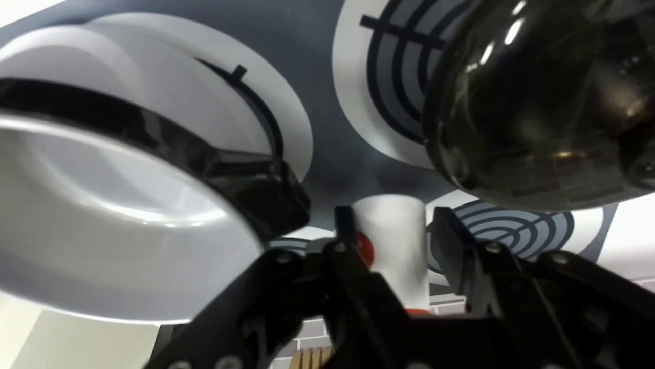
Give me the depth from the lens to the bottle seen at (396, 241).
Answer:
About 16.2 cm.
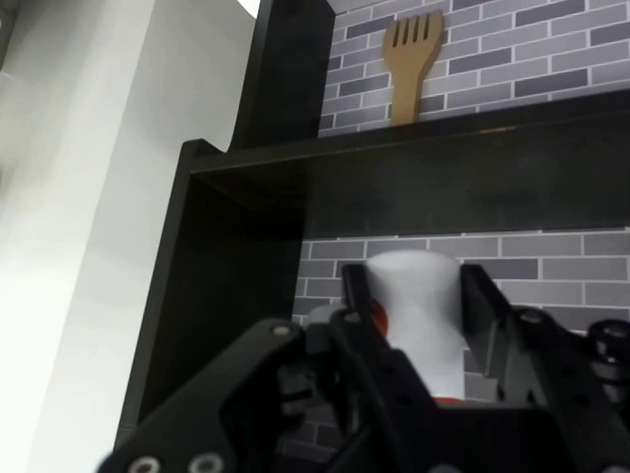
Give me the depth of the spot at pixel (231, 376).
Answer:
About 10.2 cm.
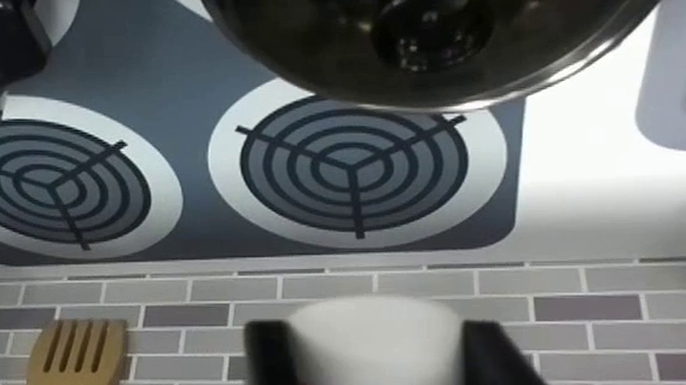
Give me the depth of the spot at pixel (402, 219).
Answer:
About 38.9 cm.
